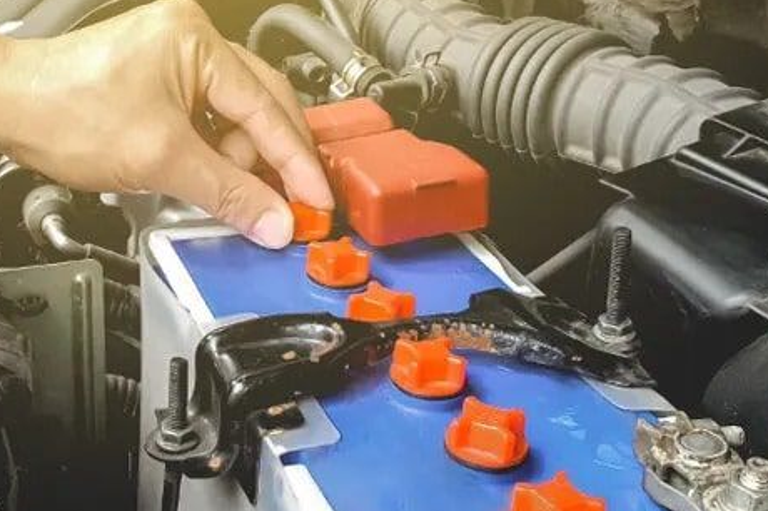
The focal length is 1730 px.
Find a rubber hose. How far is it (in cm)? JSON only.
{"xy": [538, 77], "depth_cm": 91.8}
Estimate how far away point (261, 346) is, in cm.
66.8
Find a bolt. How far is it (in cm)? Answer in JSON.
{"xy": [616, 296], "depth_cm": 68.5}
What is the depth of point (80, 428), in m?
0.889
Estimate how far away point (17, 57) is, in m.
0.825
